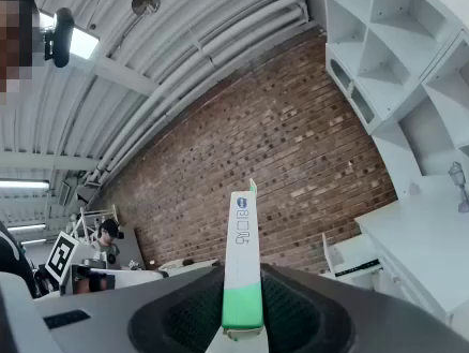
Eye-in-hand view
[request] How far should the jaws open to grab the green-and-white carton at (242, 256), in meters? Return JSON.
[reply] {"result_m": 0.023}
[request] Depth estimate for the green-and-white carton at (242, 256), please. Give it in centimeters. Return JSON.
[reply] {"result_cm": 10.7}
